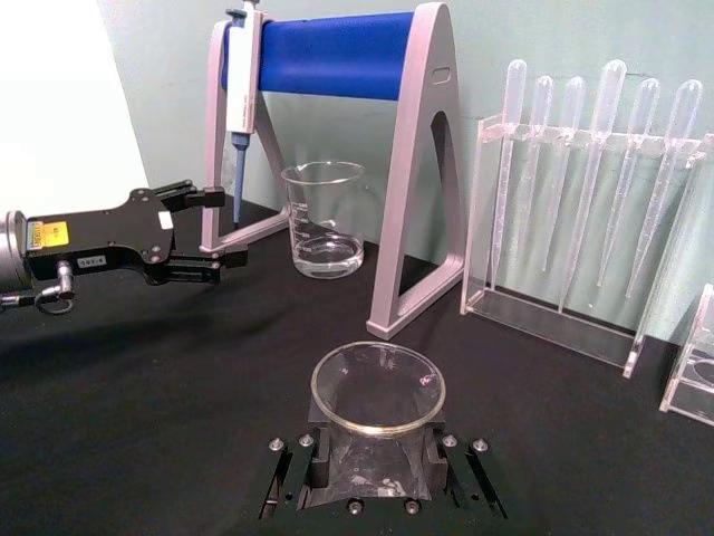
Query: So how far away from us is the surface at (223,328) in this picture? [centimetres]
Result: Around 42.3 centimetres.
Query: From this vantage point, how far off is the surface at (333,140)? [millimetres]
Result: 574 millimetres from the camera.
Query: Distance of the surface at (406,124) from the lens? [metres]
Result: Its depth is about 0.350 metres.
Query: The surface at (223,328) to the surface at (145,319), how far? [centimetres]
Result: That's roughly 8.5 centimetres.
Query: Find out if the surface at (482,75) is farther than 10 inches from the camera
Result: yes
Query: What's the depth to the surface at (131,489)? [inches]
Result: About 10.8 inches.
